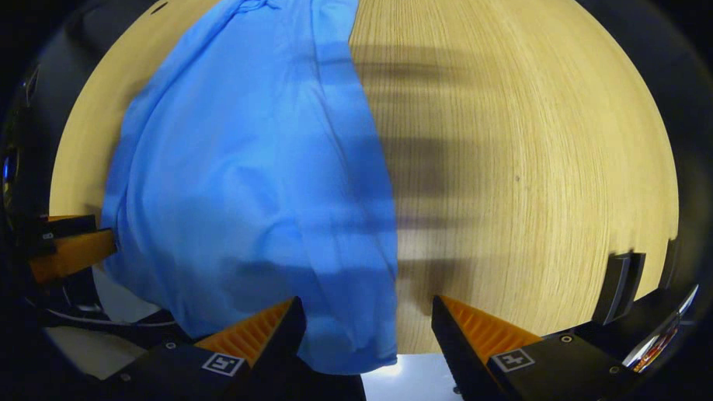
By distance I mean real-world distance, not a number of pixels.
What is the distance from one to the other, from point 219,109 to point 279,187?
0.090m

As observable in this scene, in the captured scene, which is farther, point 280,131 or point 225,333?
point 280,131

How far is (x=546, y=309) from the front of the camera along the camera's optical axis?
0.127 metres

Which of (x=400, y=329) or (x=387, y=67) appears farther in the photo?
(x=387, y=67)

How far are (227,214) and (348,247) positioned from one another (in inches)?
3.34

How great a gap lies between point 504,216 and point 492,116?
79mm

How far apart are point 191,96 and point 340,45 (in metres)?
0.134

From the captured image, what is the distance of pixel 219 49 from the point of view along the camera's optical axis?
0.166m

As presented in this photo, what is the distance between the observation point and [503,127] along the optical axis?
146 mm

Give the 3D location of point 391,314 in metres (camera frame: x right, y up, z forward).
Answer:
(0.022, -0.081, 0.140)

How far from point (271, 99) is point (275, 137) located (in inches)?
1.40

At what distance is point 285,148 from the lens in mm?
151

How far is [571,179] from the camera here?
136mm

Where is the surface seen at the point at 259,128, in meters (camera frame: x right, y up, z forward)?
(-0.067, 0.055, 0.154)

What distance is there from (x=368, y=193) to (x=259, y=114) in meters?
0.099

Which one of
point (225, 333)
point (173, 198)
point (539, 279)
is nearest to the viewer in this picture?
point (225, 333)

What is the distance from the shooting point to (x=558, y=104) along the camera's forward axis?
0.145 m

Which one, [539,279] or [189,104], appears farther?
[189,104]

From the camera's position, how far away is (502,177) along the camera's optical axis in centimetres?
14.3

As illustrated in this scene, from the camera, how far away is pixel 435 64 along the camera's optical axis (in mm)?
156

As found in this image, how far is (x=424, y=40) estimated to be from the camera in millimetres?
161

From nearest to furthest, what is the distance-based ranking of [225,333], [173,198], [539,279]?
[225,333] < [539,279] < [173,198]

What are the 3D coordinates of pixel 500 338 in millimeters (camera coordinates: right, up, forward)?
(65, -72, 82)
